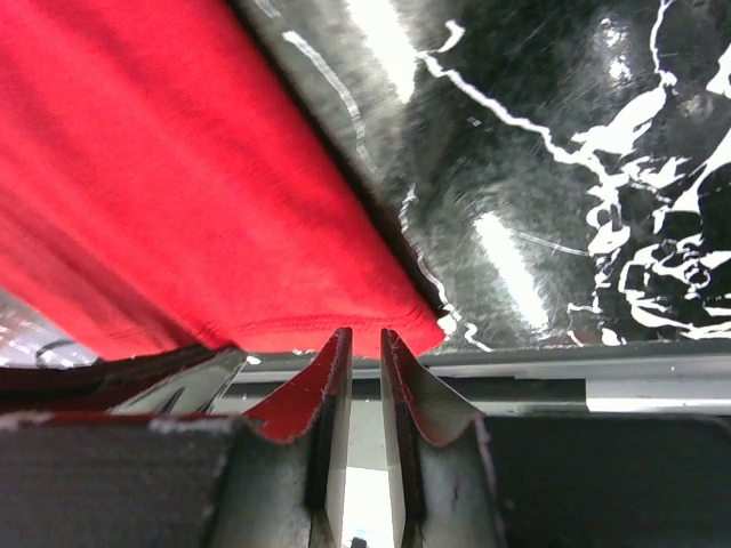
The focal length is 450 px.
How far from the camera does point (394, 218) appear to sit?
14.0 cm

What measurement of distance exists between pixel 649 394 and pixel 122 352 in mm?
290

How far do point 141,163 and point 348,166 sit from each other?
6.9cm

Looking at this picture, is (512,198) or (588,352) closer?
(512,198)

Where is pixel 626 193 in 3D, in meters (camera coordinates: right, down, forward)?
(0.064, -0.021, 0.111)

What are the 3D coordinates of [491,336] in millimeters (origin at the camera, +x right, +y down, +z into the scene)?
(48, 23, 176)

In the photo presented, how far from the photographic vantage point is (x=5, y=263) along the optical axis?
0.235 metres

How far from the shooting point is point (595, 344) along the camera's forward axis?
163 millimetres

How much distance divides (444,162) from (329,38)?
4.2cm

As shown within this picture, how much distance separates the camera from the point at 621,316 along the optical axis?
14.7 centimetres

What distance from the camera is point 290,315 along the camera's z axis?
0.602 feet

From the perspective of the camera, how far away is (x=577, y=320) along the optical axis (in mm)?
155

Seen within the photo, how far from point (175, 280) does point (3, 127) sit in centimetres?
7.7

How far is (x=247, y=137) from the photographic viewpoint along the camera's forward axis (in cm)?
12.1

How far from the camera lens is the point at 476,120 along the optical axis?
10.7 cm

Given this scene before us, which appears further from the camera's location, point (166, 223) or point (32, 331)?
point (32, 331)

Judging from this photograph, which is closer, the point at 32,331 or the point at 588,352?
the point at 588,352

